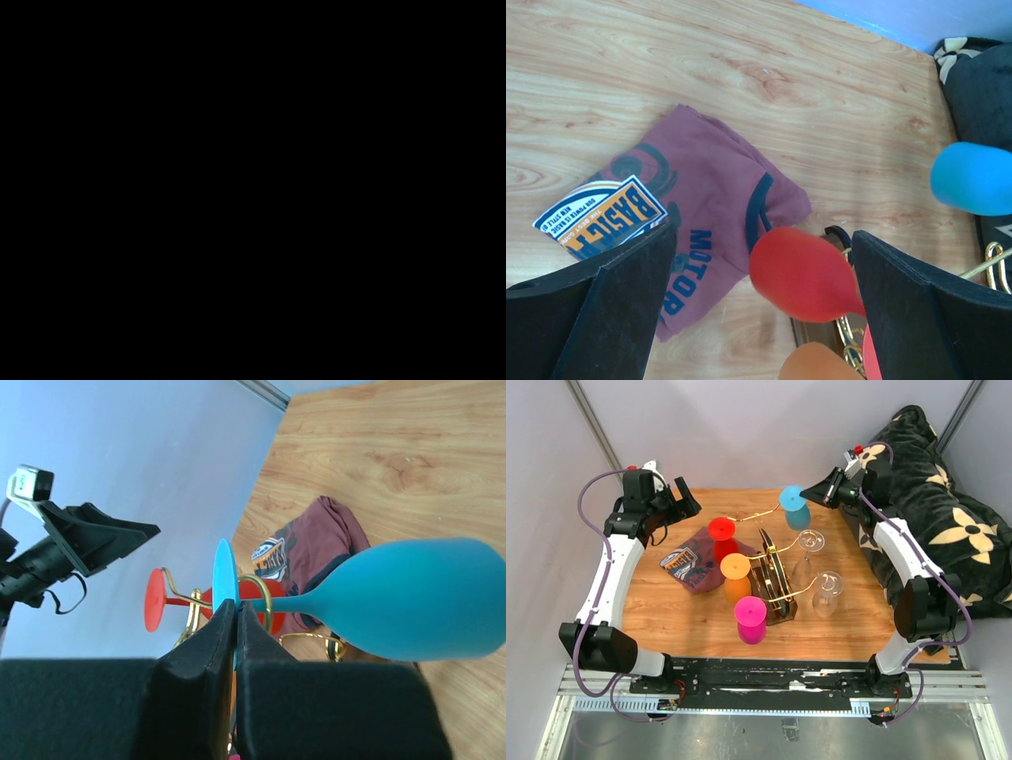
State whether the maroon T-shirt near (711, 206) appears left or right of the gripper. Tell me briefly.
Looks like left.

How far to go forward till I'm level with the maroon T-shirt near (711, 206)? Tell me briefly.
0.154 metres ahead.

